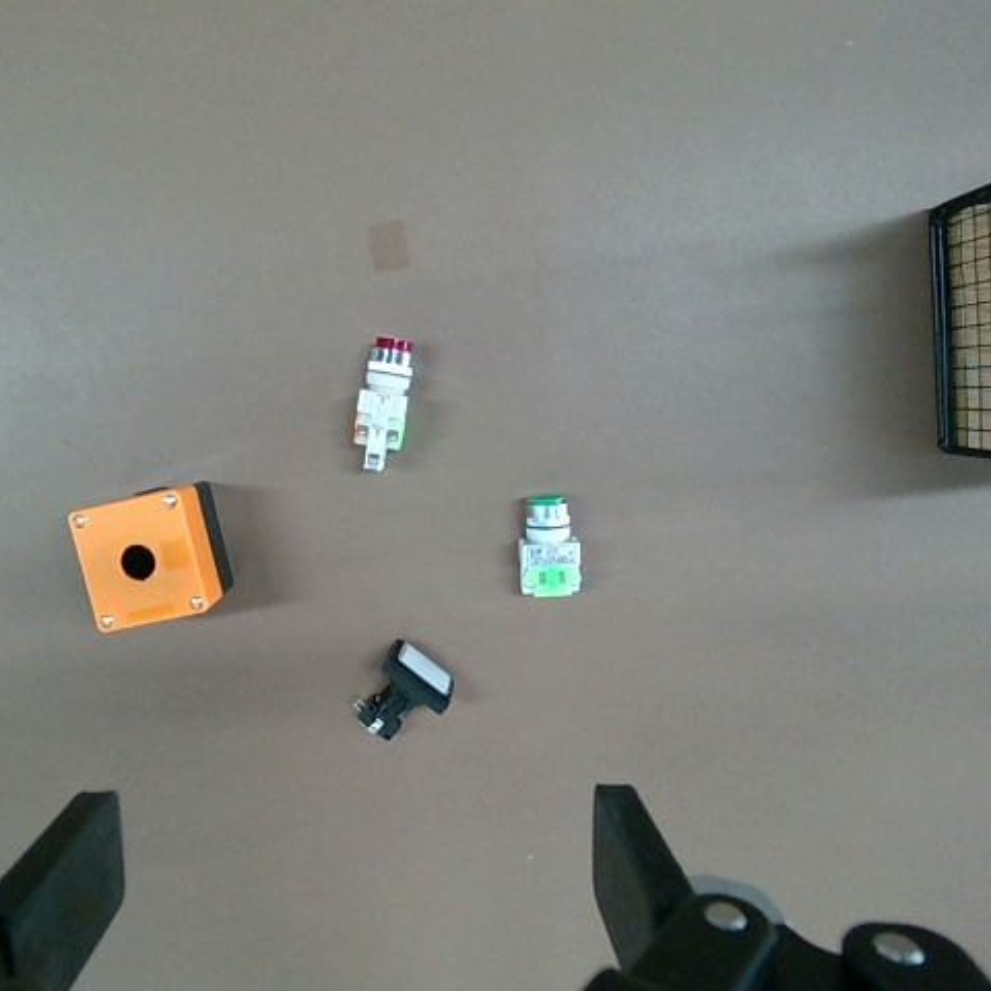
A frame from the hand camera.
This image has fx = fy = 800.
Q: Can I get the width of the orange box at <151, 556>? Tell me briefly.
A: 3.4 inches wide.
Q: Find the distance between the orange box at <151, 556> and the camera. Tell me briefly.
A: Maybe 19.7 inches.
